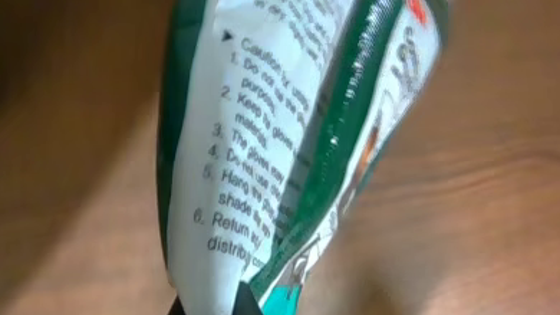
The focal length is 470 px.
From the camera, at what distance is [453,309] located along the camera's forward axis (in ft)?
1.28

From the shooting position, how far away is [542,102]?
1.526 feet

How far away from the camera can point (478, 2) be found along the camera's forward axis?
0.41 metres

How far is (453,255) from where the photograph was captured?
39.0 cm

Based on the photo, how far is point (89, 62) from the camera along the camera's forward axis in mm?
227

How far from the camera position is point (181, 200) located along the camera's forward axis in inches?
3.68

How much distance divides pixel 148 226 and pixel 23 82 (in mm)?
97

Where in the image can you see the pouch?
(290, 87)

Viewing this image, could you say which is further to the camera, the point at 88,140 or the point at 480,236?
the point at 480,236

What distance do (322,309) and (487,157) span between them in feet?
0.67

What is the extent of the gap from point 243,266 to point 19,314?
171mm

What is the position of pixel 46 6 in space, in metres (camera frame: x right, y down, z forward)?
(-0.115, -0.074, 0.215)

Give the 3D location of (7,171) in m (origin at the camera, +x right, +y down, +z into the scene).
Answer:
(-0.128, 0.007, 0.205)

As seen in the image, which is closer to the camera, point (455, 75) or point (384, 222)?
point (384, 222)

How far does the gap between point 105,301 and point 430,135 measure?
0.27 metres

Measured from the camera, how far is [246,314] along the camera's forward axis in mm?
81

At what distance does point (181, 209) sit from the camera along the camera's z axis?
9.3 cm

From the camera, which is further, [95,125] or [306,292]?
[306,292]
